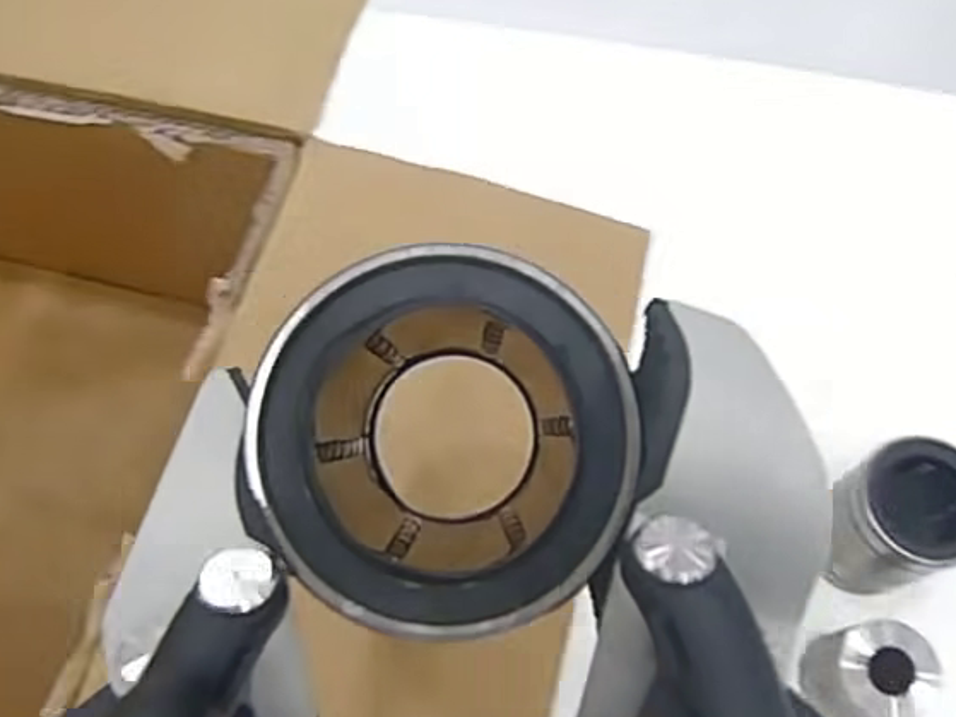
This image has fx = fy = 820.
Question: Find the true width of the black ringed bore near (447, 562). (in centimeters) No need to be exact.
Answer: Just about 5 centimeters.

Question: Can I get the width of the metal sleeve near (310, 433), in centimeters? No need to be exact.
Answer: 5 centimeters or so.

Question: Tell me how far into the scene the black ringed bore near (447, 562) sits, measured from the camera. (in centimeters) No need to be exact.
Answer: Around 10 centimeters.

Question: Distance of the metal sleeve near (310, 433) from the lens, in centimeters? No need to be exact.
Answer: 10 centimeters from the camera.

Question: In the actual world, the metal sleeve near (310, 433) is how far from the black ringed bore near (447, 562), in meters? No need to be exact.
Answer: Straight line: 0.02 meters.

